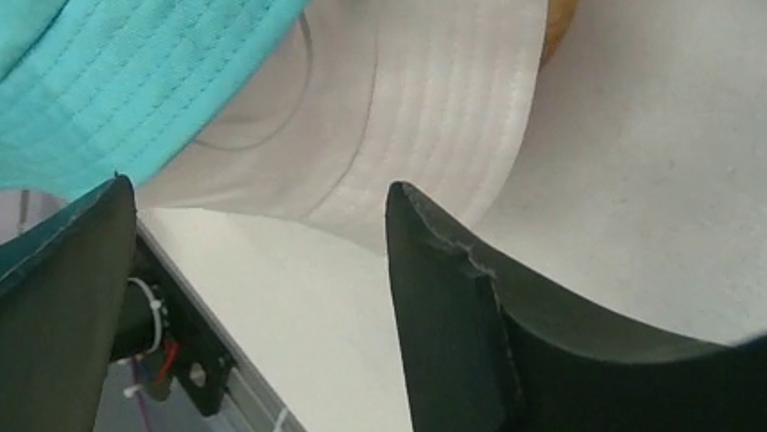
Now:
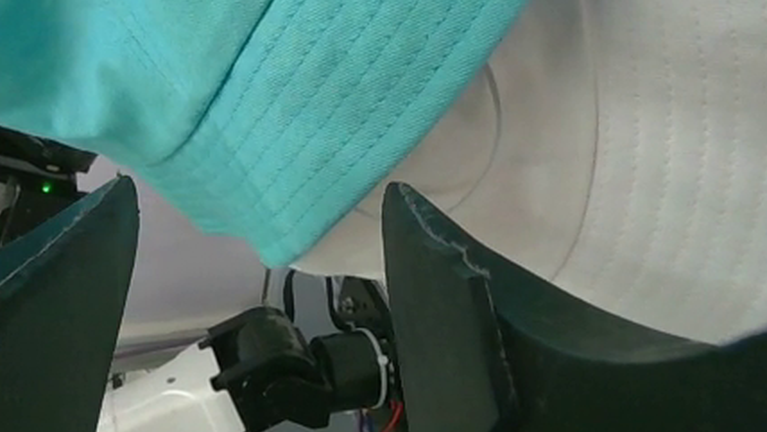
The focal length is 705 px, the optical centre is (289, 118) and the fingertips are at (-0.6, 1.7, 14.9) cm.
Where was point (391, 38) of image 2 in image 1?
out of view
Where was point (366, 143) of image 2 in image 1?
[205, 78]
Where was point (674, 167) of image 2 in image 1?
[431, 84]
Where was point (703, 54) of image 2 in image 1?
out of view
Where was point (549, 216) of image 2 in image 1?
[338, 132]
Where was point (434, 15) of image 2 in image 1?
out of view
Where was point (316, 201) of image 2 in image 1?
[157, 135]
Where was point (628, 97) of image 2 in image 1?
[400, 28]
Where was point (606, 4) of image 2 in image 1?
out of view
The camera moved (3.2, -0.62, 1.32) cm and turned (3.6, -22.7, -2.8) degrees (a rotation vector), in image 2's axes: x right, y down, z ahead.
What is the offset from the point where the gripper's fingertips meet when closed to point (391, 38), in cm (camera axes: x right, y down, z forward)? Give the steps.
Same point in image 1: out of view, so can't triangulate
Depth: about 15.5 cm
Right of the camera = (x - centre x) * depth / focal length = (391 - 289) * 15.5 / 705 = 2.2 cm
Down from the camera = (y - centre y) * depth / focal length = (38 - 118) * 15.5 / 705 = -1.8 cm
From the fingertips = (right, down, depth) - fingertips = (2.2, -1.8, 15.5) - (-0.6, 1.7, 14.9) = (2.8, -3.5, 0.6) cm
Between the fingers? no
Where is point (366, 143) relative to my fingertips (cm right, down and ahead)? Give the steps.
Same point in image 1: (205, 78)
Lens distortion: small
Without the rotation = (205, 78) rotated by (-3.6, 22.7, 2.8) degrees = (491, 125)
Disparity in x = 491 - 366 = 125 px
Pixels from centre = 491 - 289 = 202 px
Depth = (focal length * move right - pixels from centre * move ahead) / disparity = (705 * 3.2 - 202 * 1.32) / 125 = (2256 - 266.64) / 125 = 1989.36 / 125 = 15.9 cm
Right of the camera = (x - centre x) * depth / focal length = (366 - 289) * 15.9 / 705 = 1.7 cm
Down from the camera = (y - centre y) * depth / focal length = (143 - 118) * 15.9 / 705 = 0.6 cm
From the fingertips = (right, down, depth) - fingertips = (1.7, 0.6, 15.9) - (-0.6, 1.7, 14.9) = (2.3, -1.1, 1.0) cm
Between the fingers? maybe
